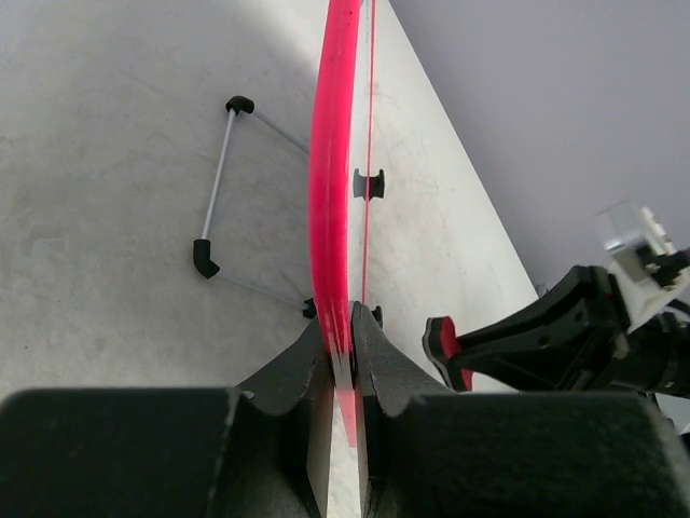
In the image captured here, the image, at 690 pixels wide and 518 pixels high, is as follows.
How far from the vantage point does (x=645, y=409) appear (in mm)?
35

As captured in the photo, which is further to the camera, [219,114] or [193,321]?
[219,114]

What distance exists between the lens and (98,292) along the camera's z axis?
8.85 inches

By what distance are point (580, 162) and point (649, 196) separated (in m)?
0.12

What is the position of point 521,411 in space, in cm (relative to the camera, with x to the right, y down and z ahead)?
(1.4, 1.2, 3.3)

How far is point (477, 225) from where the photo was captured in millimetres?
663

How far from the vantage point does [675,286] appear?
0.827 ft

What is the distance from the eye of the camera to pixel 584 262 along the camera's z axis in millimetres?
761

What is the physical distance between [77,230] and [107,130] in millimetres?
70

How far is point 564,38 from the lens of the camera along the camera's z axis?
0.62 m

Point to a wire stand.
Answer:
[217, 185]

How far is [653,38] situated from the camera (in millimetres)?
578

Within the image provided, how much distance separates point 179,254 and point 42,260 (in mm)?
74

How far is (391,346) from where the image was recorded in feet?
0.34

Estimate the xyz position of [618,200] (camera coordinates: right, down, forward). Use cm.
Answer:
(44.6, -10.8, 68.9)

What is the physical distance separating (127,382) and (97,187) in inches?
4.40

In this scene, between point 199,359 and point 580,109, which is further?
point 580,109

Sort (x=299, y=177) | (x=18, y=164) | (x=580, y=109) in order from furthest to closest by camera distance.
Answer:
(x=580, y=109) > (x=299, y=177) > (x=18, y=164)
